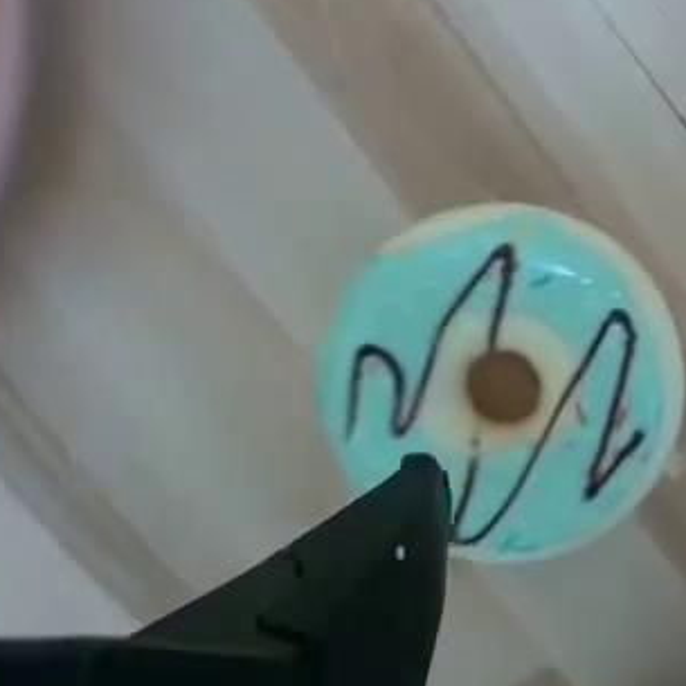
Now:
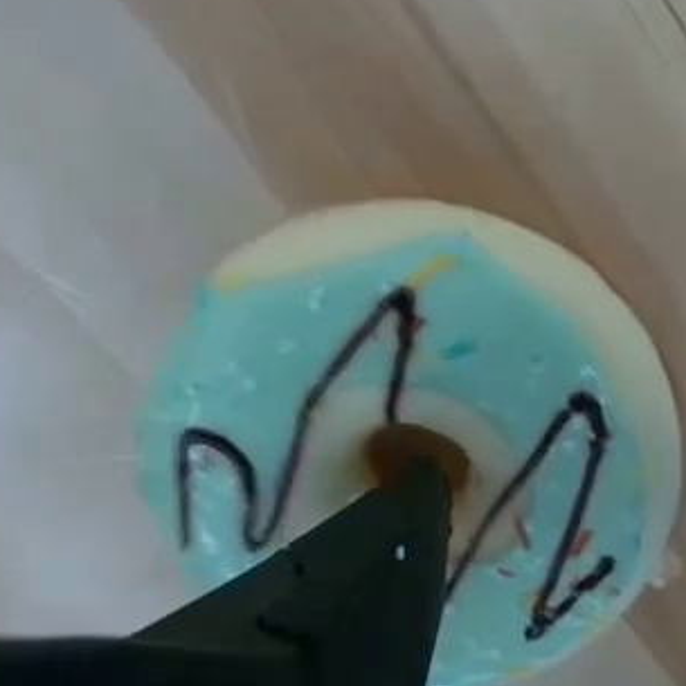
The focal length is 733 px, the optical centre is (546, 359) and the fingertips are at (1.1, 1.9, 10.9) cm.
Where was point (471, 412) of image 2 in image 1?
[546, 328]
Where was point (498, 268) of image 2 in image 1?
[563, 232]
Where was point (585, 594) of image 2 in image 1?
[625, 460]
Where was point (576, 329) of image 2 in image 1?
[613, 269]
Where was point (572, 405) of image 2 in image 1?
[612, 317]
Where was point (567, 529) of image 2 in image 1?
[611, 408]
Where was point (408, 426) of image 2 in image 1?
[501, 352]
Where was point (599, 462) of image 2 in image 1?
[631, 357]
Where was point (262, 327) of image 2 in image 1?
[416, 272]
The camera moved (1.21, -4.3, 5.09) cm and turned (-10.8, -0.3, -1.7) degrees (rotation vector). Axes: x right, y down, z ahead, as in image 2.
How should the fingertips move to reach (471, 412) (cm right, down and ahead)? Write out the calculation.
Match in image 1: (546, 328)
Lens distortion: small
Corrected for the turn = (546, 328) rotated by (10.8, 0.3, 1.7) degrees = (553, 187)
Parallax in y = 187 - 412 = -225 px
Pixels from centre = 187 - 359 = -172 px
Depth = (focal length * move down - pixels from centre * move ahead) / parallax = (733 * (-4.3) - (-172) * 5.09) / (-225) = (-3151.9 - (-875.48)) / (-225) = -2276.42 / (-225) = 10.1 cm
Right of the camera = (x - centre x) * depth / focal length = (471 - 546) * 10.1 / 733 = -1.0 cm
Down from the camera = (y - centre y) * depth / focal length = (412 - 359) * 10.1 / 733 = 0.7 cm
From the fingertips = (right, down, depth) - fingertips = (-1.0, 0.7, 10.1) - (1.1, 1.9, 10.9) = (-2.1, -1.2, -0.8) cm
Between the fingers? maybe
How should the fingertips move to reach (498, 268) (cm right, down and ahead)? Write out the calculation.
Match in image 1: (563, 232)
Lens distortion: small
Corrected for the turn = (563, 232) rotated by (10.8, 0.3, 1.7) degrees = (574, 84)
Parallax in y = 84 - 268 = -184 px
Pixels from centre = 84 - 359 = -275 px
Depth = (focal length * move down - pixels from centre * move ahead) / parallax = (733 * (-4.3) - (-275) * 5.09) / (-184) = (-3151.9 - (-1399.75)) / (-184) = -1752.15 / (-184) = 9.5 cm
Right of the camera = (x - centre x) * depth / focal length = (498 - 546) * 9.5 / 733 = -0.6 cm
Down from the camera = (y - centre y) * depth / focal length = (268 - 359) * 9.5 / 733 = -1.2 cm
From the fingertips = (right, down, depth) - fingertips = (-0.6, -1.2, 9.5) - (1.1, 1.9, 10.9) = (-1.7, -3.1, -1.4) cm
Between the fingers? no
